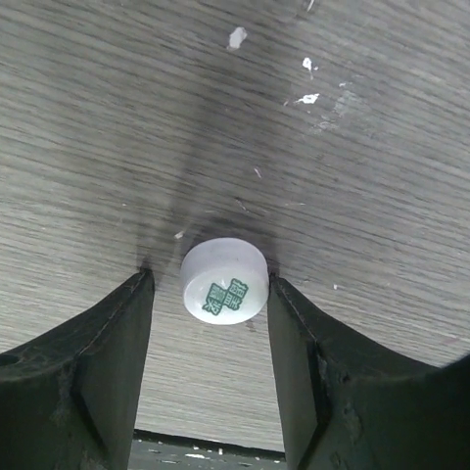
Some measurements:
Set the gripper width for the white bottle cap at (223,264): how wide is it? 29 millimetres.
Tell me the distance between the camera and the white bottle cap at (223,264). 134 millimetres.
